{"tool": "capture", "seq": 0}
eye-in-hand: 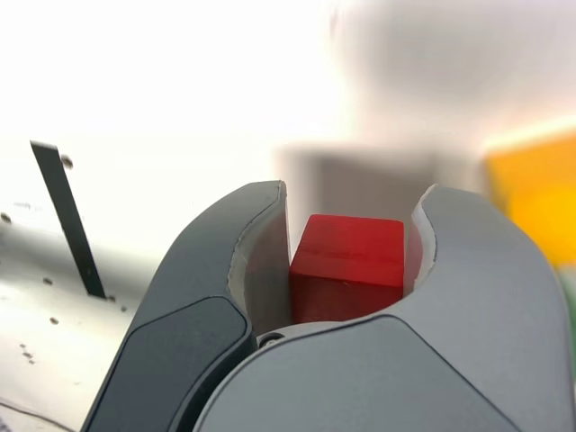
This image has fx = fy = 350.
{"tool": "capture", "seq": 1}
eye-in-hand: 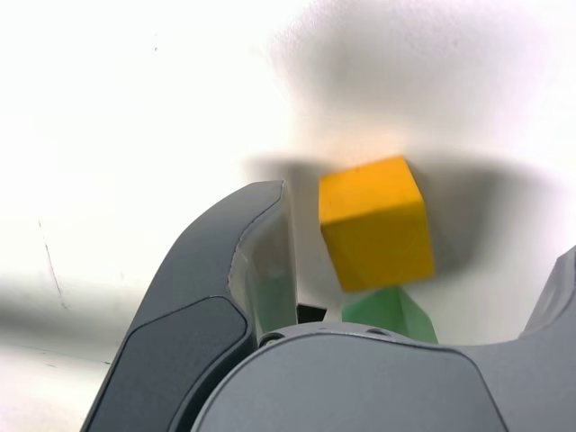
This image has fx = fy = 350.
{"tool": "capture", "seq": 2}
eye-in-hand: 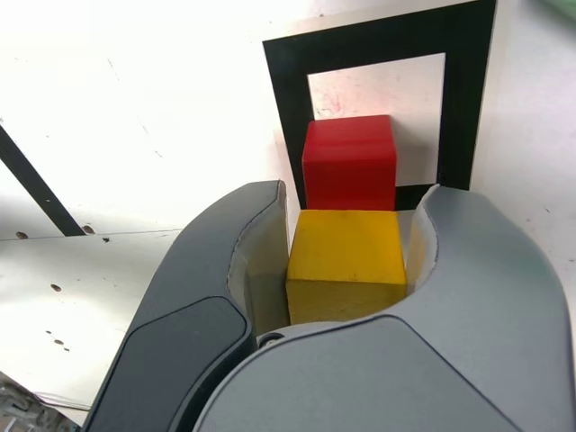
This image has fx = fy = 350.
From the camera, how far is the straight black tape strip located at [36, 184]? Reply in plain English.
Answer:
It's about 9.4 inches away.
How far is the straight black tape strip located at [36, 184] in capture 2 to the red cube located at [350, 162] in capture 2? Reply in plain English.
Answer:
8.6 inches or so.
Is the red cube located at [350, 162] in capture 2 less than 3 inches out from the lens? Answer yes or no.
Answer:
No.
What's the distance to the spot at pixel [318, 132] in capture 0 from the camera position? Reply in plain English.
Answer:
About 7.0 inches.
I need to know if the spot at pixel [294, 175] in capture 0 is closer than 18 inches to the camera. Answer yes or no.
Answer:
Yes.
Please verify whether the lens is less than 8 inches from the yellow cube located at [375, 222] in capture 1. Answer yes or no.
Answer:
Yes.
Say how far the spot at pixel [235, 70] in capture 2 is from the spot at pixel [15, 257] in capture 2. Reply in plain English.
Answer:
That's roughly 10.5 inches.
